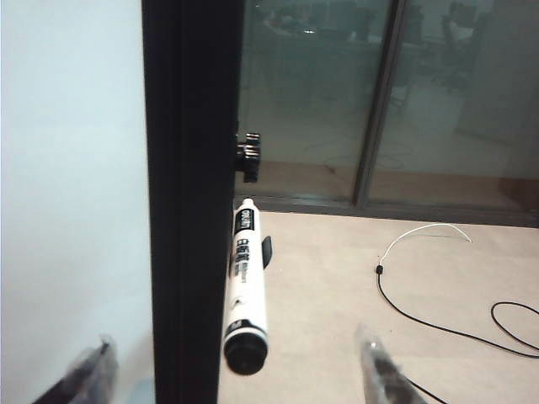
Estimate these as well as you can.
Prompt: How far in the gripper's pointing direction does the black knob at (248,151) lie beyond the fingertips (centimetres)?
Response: 8.1 cm

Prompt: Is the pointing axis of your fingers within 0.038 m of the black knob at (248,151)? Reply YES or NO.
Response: YES

